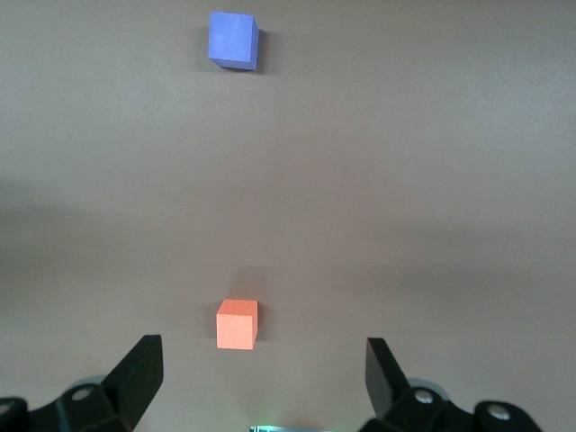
width of the orange block at column 237, row 317 = 66 millimeters
